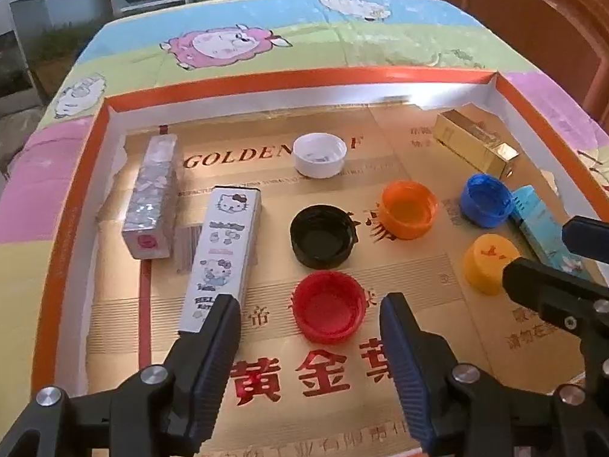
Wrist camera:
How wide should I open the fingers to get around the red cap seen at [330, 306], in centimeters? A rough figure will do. 3 cm
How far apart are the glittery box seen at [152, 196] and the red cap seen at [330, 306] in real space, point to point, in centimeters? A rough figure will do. 10 cm
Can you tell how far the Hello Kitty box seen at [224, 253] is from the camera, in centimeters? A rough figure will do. 16 cm
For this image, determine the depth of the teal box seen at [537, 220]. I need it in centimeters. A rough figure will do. 18 cm
